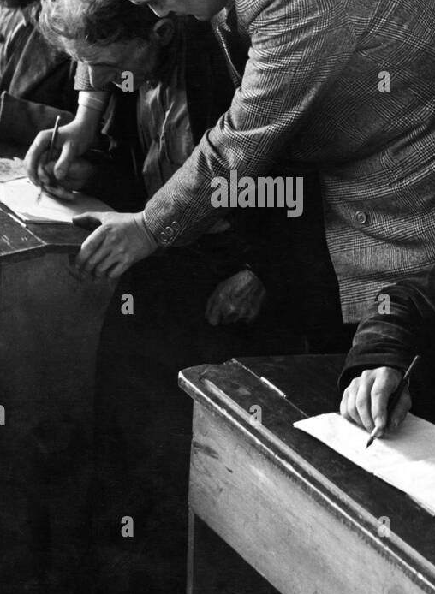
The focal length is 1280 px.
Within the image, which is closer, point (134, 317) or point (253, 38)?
point (253, 38)

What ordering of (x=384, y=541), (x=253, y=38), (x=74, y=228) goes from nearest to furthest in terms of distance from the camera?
(x=384, y=541), (x=253, y=38), (x=74, y=228)

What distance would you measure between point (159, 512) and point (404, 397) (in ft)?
2.99

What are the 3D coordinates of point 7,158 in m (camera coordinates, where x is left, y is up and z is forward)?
(0.53, 0.35, 3.22)

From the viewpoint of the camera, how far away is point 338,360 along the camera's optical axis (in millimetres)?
2448

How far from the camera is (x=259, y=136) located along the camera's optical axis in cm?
250

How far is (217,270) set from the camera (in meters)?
2.91

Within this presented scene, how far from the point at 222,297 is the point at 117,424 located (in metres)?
0.37

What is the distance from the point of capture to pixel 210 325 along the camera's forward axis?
9.63 ft

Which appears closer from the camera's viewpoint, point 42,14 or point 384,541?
point 384,541

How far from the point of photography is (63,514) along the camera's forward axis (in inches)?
117

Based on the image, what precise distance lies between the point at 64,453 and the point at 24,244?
49 cm

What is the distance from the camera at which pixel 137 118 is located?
2.96 meters

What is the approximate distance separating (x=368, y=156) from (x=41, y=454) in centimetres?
102

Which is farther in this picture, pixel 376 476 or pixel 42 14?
pixel 42 14

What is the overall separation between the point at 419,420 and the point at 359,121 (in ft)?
2.24

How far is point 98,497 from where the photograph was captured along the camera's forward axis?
293 centimetres

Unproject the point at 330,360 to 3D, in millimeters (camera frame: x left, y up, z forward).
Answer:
(-215, -122, 2443)

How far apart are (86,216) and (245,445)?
887 mm

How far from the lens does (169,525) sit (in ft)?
9.63

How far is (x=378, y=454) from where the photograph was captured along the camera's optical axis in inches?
84.5

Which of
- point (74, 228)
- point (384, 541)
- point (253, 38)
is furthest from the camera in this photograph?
point (74, 228)

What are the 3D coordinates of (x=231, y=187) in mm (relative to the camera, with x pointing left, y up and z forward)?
(-29, 225, 2617)
